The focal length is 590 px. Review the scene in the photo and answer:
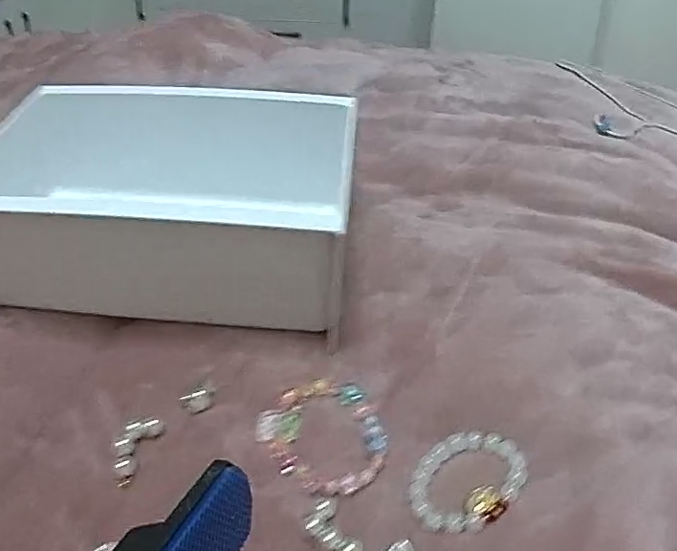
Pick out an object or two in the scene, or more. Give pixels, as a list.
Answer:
- white cable (645, 123)
- clear bracelet (469, 483)

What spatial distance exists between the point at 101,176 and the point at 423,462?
38.0 cm

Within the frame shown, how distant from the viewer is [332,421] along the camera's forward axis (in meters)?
0.336

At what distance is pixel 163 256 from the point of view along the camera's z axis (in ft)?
1.171

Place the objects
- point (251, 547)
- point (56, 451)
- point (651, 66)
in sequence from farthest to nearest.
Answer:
point (651, 66), point (56, 451), point (251, 547)

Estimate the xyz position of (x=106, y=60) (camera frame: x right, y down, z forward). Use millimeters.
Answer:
(-317, -272, 694)

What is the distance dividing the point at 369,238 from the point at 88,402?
9.89 inches

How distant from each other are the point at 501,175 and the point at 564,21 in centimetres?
87.4

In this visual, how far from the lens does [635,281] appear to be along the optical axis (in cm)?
40.3

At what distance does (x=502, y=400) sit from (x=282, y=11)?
5.474ft

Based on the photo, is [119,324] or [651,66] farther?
[651,66]

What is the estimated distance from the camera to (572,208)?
48.7 centimetres

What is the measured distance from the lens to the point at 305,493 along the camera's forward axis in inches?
11.79

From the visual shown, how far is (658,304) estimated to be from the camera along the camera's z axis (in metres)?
0.384

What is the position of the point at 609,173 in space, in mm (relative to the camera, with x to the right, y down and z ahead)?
(257, -101, 519)

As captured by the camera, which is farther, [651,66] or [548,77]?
[651,66]

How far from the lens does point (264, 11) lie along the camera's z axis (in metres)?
1.732

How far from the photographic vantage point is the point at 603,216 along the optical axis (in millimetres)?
476
